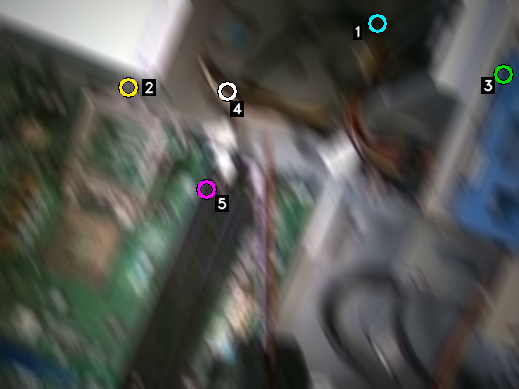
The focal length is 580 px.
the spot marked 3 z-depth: 0.211 m
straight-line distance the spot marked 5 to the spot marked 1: 0.141 m
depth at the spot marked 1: 0.344 m
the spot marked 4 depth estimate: 0.341 m
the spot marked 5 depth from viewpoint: 0.344 m
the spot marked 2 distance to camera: 0.282 m
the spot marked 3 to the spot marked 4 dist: 0.169 m
